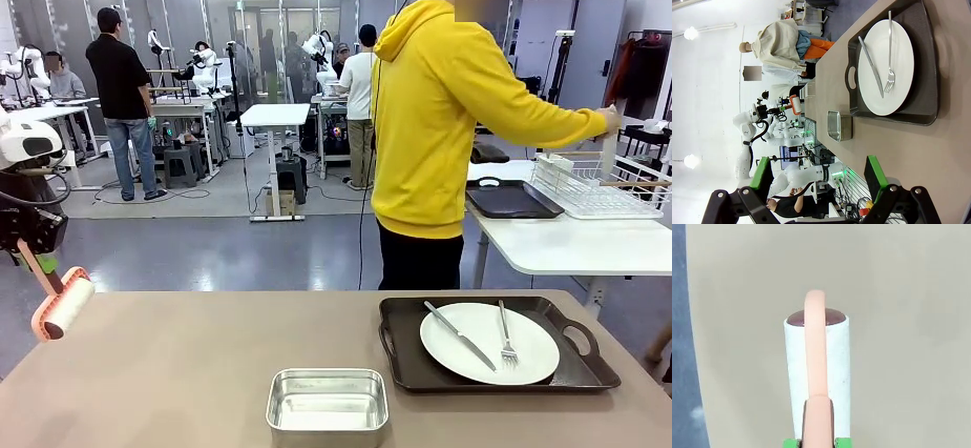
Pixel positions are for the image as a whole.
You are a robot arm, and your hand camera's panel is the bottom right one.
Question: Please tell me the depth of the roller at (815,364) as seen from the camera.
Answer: 173 millimeters

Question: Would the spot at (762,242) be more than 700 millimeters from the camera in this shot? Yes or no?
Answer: no

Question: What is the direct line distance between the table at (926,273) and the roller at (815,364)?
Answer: 275 millimeters

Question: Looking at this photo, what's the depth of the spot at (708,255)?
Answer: 394 millimeters

